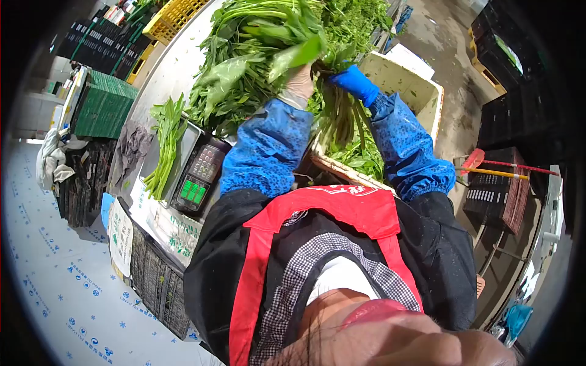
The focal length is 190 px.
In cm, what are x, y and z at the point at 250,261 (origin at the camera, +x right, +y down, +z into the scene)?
(-4.3, 7.2, 18.0)

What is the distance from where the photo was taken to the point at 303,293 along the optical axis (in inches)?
5.82

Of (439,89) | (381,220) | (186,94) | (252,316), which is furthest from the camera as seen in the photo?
(186,94)

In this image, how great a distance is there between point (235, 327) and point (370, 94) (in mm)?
395

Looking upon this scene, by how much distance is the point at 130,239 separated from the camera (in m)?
0.74

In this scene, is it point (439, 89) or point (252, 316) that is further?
point (439, 89)

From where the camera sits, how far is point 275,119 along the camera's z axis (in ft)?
0.95

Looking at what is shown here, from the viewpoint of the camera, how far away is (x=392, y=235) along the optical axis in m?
0.20

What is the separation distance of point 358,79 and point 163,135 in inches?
25.13

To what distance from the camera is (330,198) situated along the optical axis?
0.28 m

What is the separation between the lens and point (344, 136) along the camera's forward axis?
1.471 feet

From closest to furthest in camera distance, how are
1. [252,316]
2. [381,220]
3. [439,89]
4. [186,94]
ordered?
[252,316] < [381,220] < [439,89] < [186,94]

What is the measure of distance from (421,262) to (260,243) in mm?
189

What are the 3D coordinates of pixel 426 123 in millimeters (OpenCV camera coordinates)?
(603, -306, 642)

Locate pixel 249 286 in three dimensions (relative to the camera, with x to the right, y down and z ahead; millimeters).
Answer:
(-42, 93, 162)

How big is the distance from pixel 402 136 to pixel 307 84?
190 mm

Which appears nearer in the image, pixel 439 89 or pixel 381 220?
pixel 381 220

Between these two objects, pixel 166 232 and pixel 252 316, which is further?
pixel 166 232

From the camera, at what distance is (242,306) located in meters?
0.15

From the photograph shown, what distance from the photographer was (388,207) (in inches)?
9.32

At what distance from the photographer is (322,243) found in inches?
7.06

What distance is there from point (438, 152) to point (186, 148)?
1.70 m

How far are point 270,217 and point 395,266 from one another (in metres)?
0.17
